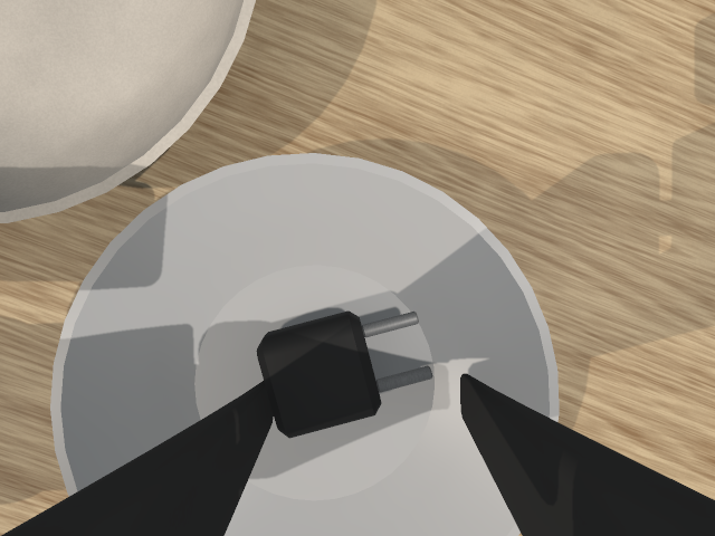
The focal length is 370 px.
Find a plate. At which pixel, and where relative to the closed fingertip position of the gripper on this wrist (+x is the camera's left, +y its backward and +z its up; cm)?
(285, 267), offset (2.8, -0.5, 4.4)

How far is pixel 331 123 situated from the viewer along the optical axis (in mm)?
131

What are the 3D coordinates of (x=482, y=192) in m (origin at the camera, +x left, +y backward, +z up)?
(-0.045, -0.134, 0.027)

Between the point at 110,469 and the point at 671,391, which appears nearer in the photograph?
the point at 110,469

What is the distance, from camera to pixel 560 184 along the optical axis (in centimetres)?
13.5

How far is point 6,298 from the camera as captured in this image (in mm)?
131

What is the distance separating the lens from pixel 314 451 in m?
0.133

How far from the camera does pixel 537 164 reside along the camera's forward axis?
0.441 feet

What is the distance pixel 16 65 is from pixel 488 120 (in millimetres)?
163

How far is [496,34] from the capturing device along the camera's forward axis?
132 mm

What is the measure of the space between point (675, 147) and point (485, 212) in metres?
0.074

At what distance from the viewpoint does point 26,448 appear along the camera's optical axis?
5.27 inches

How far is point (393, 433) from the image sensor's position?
133 millimetres

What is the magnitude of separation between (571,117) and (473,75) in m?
0.039

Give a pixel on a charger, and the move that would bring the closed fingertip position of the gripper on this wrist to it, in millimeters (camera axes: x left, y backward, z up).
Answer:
(327,372), offset (12, 11, 12)

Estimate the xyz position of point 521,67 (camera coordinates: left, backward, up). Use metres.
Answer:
(-0.059, -0.132, 0.072)

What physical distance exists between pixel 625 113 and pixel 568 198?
3.7 cm

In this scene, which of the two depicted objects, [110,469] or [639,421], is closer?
[110,469]
